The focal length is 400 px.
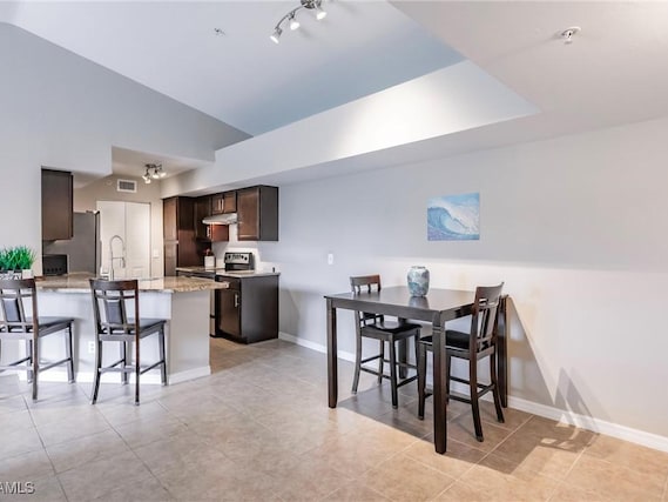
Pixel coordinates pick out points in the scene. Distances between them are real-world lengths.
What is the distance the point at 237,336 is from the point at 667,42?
4.67 meters

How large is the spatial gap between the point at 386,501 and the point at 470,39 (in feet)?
7.08

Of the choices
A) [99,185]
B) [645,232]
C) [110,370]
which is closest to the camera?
[645,232]

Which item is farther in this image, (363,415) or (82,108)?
(82,108)

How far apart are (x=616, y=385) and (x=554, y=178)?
58.3 inches

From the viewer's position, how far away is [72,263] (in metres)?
5.22

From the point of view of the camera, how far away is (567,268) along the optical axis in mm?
2897

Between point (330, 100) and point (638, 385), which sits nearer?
point (638, 385)

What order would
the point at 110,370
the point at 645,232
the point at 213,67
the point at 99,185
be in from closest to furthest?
the point at 645,232 → the point at 110,370 → the point at 213,67 → the point at 99,185

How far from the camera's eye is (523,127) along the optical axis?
268 cm

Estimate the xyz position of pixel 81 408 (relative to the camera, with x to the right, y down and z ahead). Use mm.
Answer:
(-1962, 1222, 3057)

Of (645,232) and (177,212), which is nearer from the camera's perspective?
(645,232)

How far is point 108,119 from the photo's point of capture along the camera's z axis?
455cm

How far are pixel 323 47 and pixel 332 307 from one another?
7.36 feet

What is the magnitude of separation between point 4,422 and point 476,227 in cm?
387

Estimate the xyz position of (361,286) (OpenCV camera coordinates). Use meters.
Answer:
(0.24, 0.32, 3.61)

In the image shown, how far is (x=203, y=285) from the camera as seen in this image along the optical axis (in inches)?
145

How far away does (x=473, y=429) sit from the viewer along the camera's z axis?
9.06ft

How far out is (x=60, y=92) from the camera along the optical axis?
424 centimetres

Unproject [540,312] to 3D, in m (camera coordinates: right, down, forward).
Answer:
(1.56, 0.46, 3.02)

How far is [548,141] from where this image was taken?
9.70 ft

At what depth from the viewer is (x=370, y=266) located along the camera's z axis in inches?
166

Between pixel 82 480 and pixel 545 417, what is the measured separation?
3044mm
